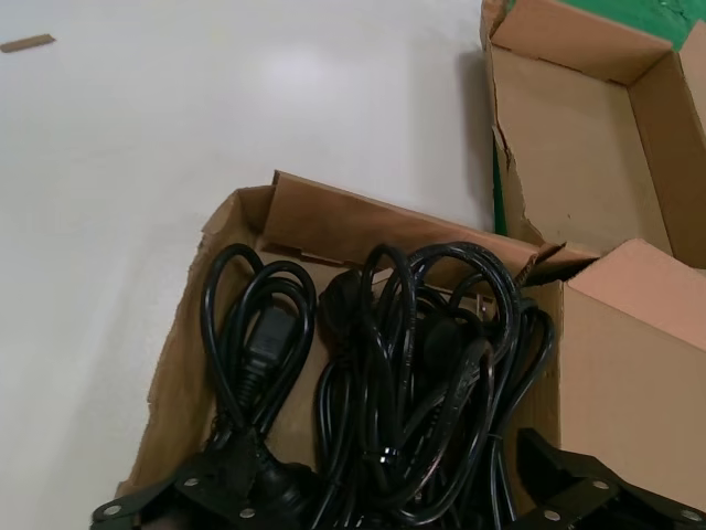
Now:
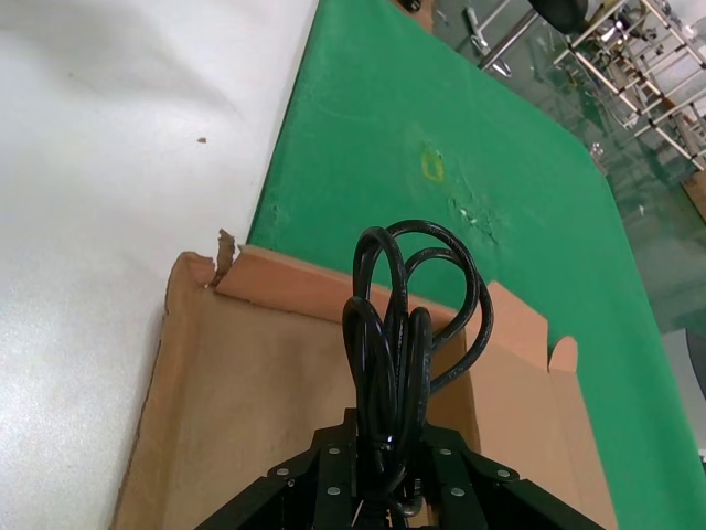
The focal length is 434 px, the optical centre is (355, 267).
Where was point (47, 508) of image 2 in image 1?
[436, 149]
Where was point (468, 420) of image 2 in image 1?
[688, 113]
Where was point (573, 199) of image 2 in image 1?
out of view
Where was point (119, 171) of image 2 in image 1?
out of view
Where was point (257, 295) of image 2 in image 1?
[518, 42]
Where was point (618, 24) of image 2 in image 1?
out of view
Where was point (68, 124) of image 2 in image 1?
out of view
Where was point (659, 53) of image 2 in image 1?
out of view
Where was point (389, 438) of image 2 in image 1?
moved
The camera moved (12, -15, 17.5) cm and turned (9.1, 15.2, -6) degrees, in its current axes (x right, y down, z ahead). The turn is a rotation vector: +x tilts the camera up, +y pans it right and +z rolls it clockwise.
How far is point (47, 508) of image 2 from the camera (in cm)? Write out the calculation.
In image 1: (436, 149)
Lens distortion: small
Without the rotation = (436, 149) rotated by (-9.1, -15.2, 6) degrees = (327, 225)
Shift in y = 225 - 508 = -283 px
Pixels from centre = 225 - 267 = -42 px
Depth = (focal length * move down - pixels from centre * move ahead) / shift = (434 * (-15) - (-42) * 17.5) / (-283) = (-6510 - (-735)) / (-283) = -5775 / (-283) = 20.4 cm
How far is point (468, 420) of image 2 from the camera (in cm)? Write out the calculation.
In image 1: (688, 113)
Lens distortion: small
Without the rotation = (688, 113) rotated by (-9.1, -15.2, 6) degrees = (534, 227)
Shift in y = 227 - 420 = -193 px
Pixels from centre = 227 - 267 = -40 px
Depth = (focal length * move down - pixels from centre * move ahead) / shift = (434 * (-15) - (-40) * 17.5) / (-193) = (-6510 - (-700)) / (-193) = -5810 / (-193) = 30.1 cm
